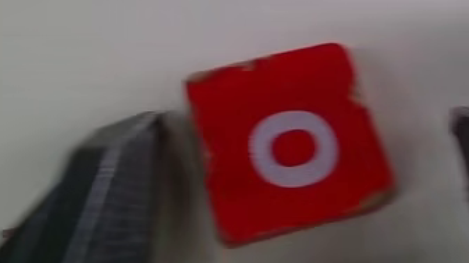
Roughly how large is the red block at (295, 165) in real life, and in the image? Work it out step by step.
Physical span ~ 3.2 cm
Edges: (268, 57), (311, 225)
Span in the image = sqrt((311 - 268)**2 + (225 - 57)**2) = 173 px
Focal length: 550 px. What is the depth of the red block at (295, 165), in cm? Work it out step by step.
Depth = focal length * physical span / span in the image = 550 * 3.2 / 173 = 10.2 cm
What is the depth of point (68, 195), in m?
0.07
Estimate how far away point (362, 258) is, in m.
0.10
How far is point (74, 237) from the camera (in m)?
0.07
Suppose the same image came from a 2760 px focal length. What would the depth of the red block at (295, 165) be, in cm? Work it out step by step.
Depth = focal length * physical span / span in the image = 2760 * 3.2 / 173 = 51.1 cm
